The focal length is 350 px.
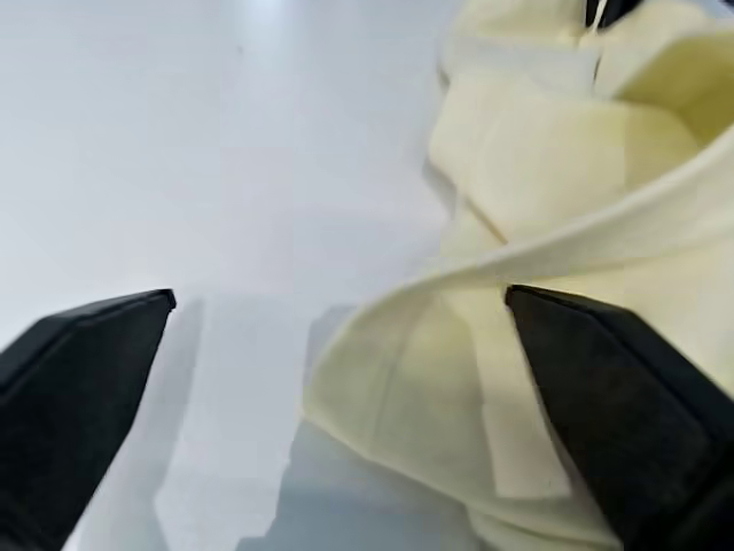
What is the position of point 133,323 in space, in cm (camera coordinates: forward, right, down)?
(8.1, -5.4, 0.7)

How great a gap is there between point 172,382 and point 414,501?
0.074m

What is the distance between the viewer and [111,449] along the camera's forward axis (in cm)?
7.4

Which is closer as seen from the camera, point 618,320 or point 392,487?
point 618,320

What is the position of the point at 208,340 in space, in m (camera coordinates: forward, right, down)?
(0.107, -0.049, 0.015)

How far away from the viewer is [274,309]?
0.113 meters

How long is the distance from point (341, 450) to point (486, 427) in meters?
0.040

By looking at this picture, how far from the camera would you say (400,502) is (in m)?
0.091

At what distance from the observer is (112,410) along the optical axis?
0.074 metres

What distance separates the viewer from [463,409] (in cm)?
9.0

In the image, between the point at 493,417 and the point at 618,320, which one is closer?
the point at 618,320

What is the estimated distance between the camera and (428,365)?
0.307 ft

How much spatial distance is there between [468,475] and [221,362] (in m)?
0.075

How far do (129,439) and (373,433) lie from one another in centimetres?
6.5

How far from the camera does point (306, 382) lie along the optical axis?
0.333 ft

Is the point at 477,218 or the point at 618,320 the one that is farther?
the point at 477,218

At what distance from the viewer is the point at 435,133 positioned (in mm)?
147

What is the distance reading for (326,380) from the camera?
0.097 metres

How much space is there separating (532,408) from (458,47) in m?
0.214

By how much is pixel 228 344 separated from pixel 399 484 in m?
0.063

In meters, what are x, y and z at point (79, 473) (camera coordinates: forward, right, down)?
(0.064, -0.054, 0.034)
